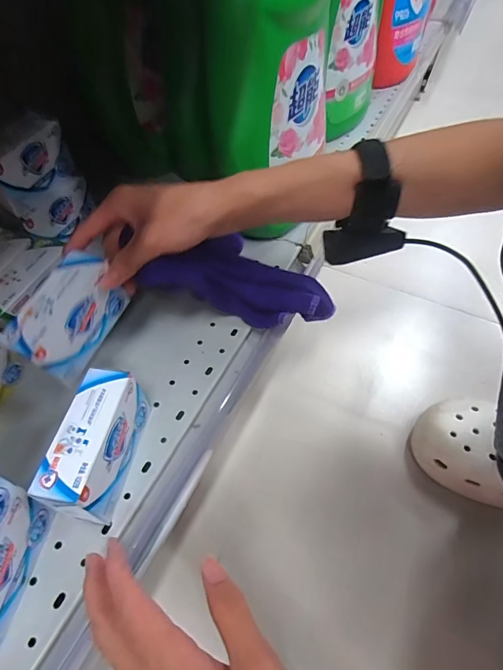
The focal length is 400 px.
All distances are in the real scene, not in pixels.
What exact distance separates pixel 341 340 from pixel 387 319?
0.087 m

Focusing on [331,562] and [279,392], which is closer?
[331,562]

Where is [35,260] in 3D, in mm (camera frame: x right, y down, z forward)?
(-209, -72, 385)

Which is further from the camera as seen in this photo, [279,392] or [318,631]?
[279,392]

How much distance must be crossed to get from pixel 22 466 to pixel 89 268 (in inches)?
6.74

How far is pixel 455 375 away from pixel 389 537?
0.798 ft

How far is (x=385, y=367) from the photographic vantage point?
0.557 metres

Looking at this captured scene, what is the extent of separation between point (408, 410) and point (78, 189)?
19.45 inches

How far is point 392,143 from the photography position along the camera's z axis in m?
0.314

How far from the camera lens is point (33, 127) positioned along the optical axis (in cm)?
42.0

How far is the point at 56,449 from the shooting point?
26.9cm

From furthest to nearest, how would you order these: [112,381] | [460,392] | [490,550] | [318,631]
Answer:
1. [460,392]
2. [490,550]
3. [318,631]
4. [112,381]

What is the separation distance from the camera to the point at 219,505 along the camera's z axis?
1.468ft

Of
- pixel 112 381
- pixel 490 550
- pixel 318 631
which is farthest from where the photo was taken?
pixel 490 550

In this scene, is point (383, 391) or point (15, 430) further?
point (383, 391)

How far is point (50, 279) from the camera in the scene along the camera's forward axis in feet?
1.061

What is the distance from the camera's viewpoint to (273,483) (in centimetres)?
45.8

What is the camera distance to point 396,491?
17.88 inches

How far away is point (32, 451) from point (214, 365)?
170mm

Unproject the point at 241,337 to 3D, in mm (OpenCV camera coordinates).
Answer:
(-10, 3, 401)

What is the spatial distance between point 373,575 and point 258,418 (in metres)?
0.202

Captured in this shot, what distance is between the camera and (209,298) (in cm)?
37.8

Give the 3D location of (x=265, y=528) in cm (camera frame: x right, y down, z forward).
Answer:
(1.6, 21.2, 43.5)
